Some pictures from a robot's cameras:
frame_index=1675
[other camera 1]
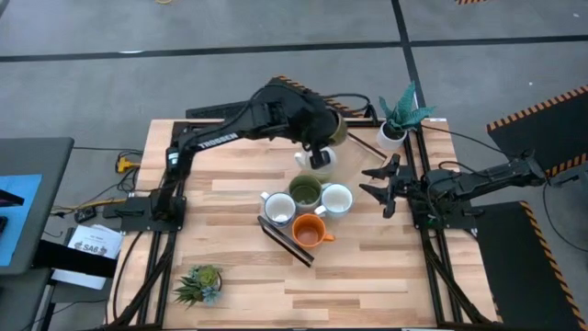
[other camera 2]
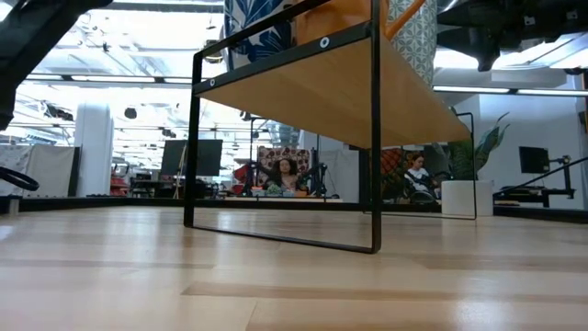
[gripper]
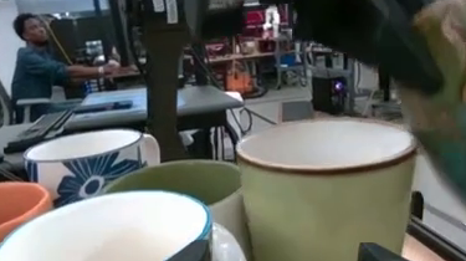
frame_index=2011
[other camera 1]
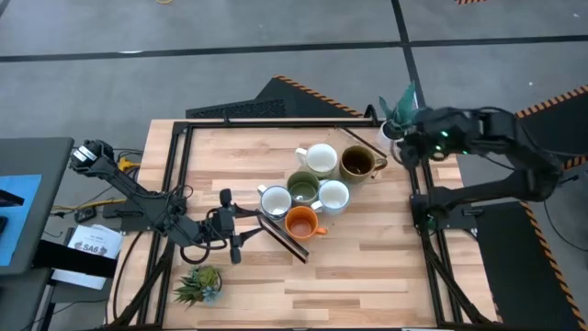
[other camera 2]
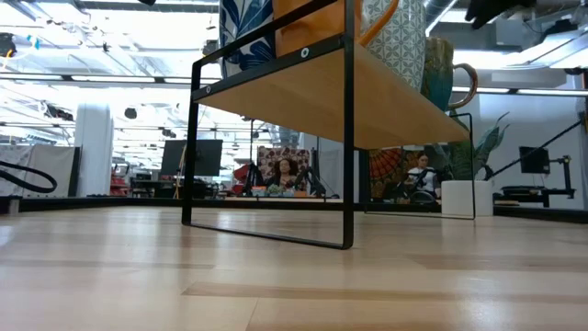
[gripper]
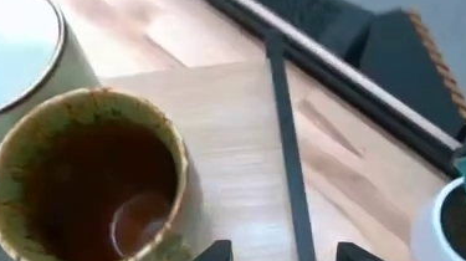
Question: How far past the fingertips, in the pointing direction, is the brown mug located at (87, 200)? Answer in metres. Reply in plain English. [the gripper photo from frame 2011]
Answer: Counting only the direction the gripper points, the brown mug located at (87, 200) is ahead of the jaw tips by 0.148 metres.

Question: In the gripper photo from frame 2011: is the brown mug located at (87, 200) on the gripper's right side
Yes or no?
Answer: no

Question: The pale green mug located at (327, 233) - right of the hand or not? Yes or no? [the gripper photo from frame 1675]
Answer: yes

